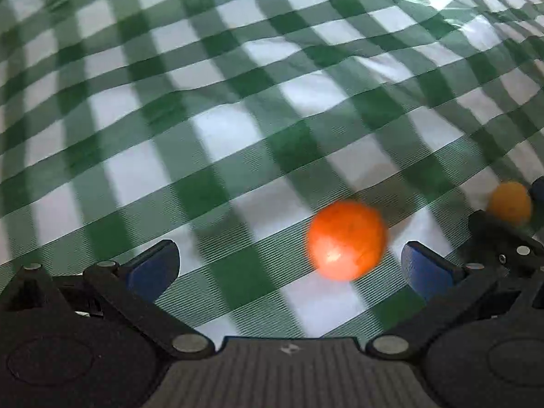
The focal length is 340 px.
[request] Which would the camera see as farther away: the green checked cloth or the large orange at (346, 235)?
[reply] the green checked cloth
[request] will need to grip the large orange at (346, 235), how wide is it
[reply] 3.6 cm
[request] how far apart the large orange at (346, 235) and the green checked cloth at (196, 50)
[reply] 17.9 cm
